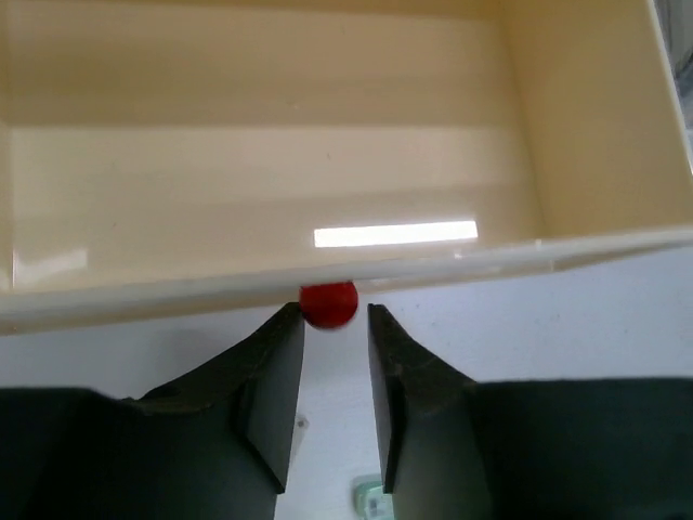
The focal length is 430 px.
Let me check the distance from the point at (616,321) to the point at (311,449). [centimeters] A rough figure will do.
29
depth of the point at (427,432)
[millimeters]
46
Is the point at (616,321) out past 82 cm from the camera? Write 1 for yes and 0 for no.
0
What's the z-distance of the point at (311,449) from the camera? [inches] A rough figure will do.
12
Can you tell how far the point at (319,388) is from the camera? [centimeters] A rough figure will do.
32
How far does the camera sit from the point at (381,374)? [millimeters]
89
